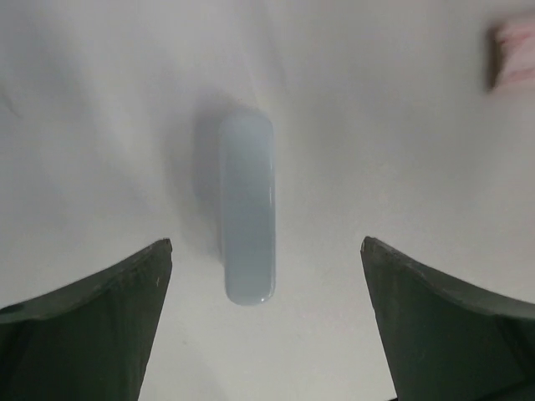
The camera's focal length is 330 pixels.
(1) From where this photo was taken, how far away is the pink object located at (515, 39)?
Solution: about 21.5 centimeters
